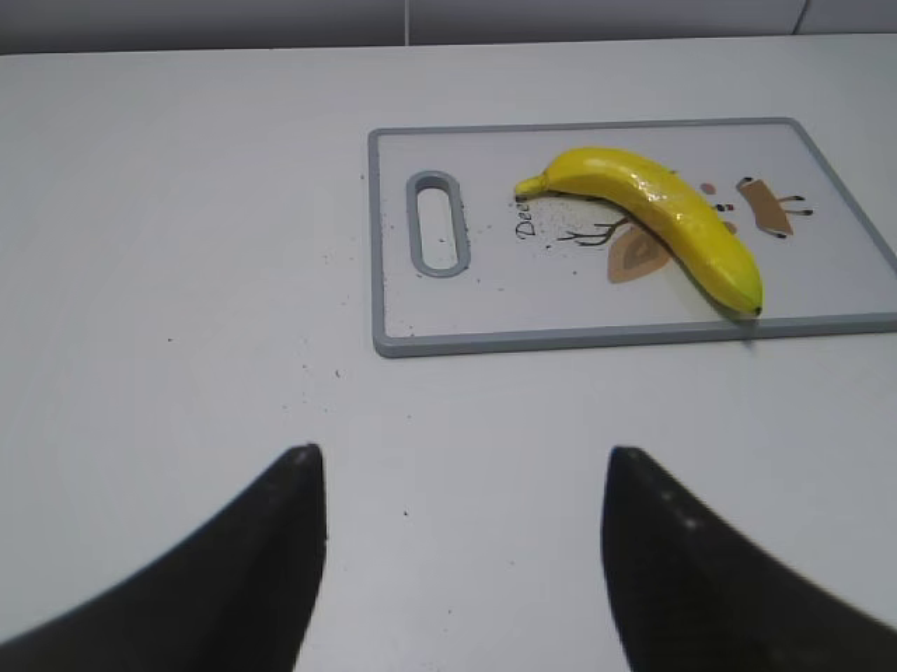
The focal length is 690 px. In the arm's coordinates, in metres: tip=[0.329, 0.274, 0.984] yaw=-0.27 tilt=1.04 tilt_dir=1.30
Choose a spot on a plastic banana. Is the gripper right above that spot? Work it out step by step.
Plastic banana: pixel (656, 221)
Going straight down, the gripper lands: below the picture
Offset right in the picture ≈ 0.138 m
Offset up in the picture ≈ 0.293 m
Picture right, in the arm's axes = (cos(yaw), sin(yaw)) = (cos(-0.27), sin(-0.27)) = (0.964, -0.267)
Picture up, in the arm's axes = (-sin(yaw), cos(yaw)) = (0.267, 0.964)
Move = offset right × picture right + offset up × picture up = 0.138 × (0.964, -0.267) + 0.293 × (0.267, 0.964) = (0.211, 0.246) m
Goal = tip + move = (0.329, 0.274) + (0.211, 0.246) = (0.540, 0.520) m
Length of the move = √(0.211² + 0.246²) = 0.324 m
Lined up (within 0.02 m)? 0.324 ≥ 0.02, so no
